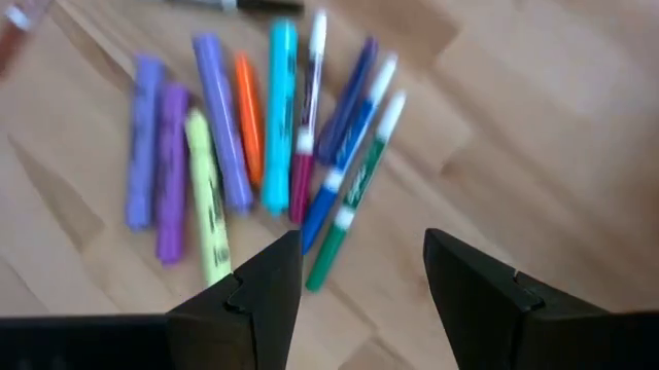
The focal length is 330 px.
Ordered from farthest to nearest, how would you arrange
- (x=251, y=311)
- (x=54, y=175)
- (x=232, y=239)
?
(x=54, y=175) → (x=232, y=239) → (x=251, y=311)

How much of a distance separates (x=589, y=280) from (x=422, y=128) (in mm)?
134

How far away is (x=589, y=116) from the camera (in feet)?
0.646

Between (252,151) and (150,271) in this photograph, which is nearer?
(252,151)

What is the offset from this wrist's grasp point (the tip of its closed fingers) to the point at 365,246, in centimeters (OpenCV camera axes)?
(0.9, 2.1, 10.8)

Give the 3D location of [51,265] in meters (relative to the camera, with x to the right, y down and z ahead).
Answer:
(-0.220, 0.062, 0.256)

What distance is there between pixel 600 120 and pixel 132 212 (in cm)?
30.3

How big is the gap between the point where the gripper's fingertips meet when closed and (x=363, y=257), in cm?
11.2

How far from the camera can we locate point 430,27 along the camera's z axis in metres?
0.213

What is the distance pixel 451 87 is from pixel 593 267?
5.40 inches

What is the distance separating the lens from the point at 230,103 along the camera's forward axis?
222 millimetres

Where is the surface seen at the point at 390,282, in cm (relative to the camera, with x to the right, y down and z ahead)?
(3.6, 6.2, 21.5)

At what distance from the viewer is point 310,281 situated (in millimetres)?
218

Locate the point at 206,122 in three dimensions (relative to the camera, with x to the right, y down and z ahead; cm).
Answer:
(-8.7, -4.3, 22.5)

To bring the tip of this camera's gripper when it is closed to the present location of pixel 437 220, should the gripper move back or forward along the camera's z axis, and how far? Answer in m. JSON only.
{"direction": "forward", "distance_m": 0.102}

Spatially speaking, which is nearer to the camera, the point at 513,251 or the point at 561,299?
the point at 561,299

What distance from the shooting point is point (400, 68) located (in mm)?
216

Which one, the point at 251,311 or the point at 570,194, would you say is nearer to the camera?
the point at 251,311

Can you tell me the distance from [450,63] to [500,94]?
0.120 feet

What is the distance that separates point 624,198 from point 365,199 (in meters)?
0.152

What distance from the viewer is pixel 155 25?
24.5 centimetres

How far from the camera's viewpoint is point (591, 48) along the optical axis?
19.7 centimetres

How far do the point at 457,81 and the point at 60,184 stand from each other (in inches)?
11.88

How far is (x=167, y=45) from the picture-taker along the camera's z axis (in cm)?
24.3

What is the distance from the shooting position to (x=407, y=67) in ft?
0.705

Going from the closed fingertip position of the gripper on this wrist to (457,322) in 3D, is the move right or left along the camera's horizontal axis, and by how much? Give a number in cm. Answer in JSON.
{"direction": "right", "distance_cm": 2.0}

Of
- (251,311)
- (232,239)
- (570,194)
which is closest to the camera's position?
(251,311)
